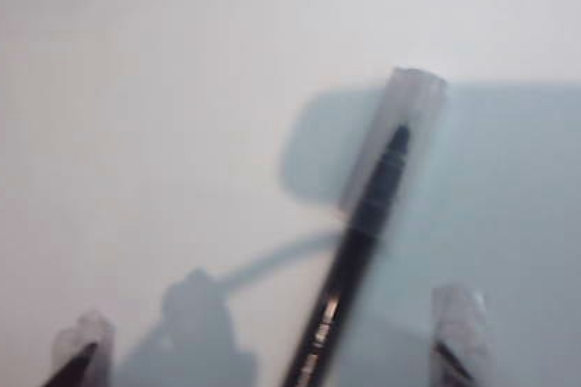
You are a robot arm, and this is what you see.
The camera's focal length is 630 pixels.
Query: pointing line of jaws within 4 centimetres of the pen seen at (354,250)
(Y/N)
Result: Y
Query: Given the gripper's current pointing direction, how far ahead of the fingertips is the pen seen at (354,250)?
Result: 38 millimetres
